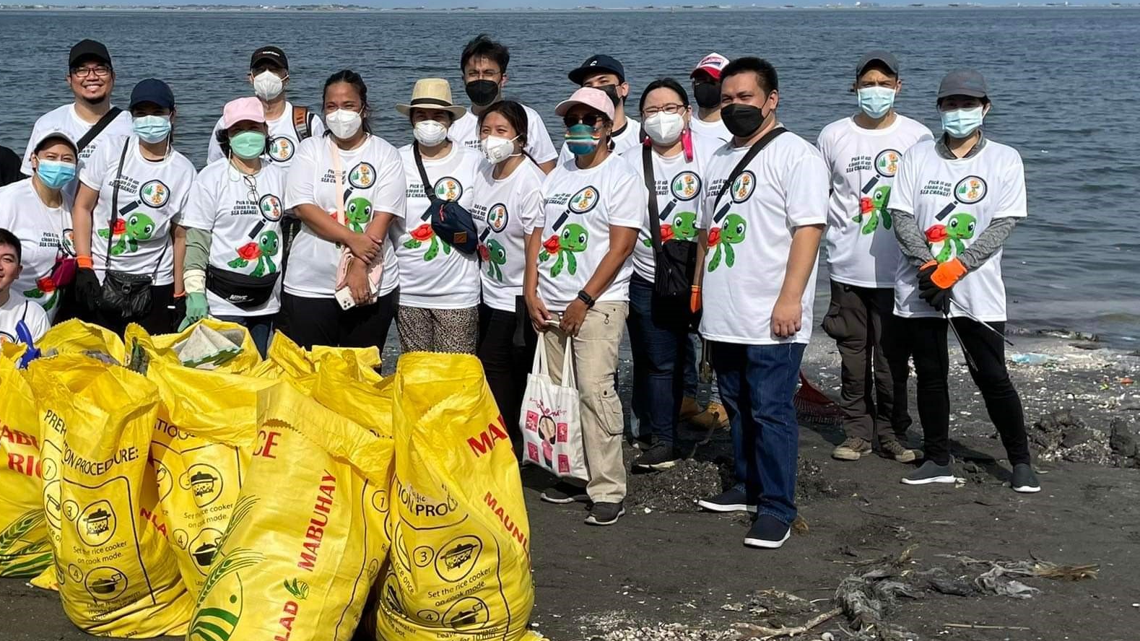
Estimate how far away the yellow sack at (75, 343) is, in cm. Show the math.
Edges: (36, 345), (125, 356)
Physical span ≈ 32.5 cm
Span in the image = √((125 − 36)² + (356 − 345)²) = 90 px
Focal length ≈ 1330 px
Distance = focal length × physical span / span in the image = 1330 × 32.5 / 90 = 480.3 cm
